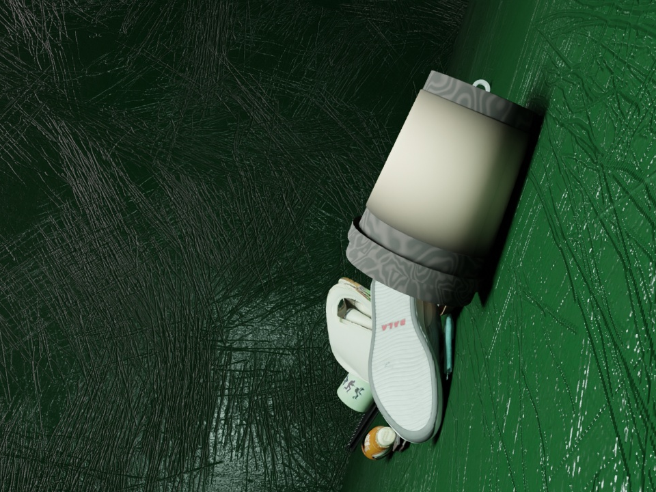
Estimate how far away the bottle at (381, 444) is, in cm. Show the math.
Endpoints: (362, 442), (394, 442)
Physical size ≈ 6.2 cm
Size in pixels = 394 − 362 = 32 px
Focal length ≈ 630 px
Depth = focal length × physical size / size in pixels = 630 × 6.2 / 32 = 122.1 cm
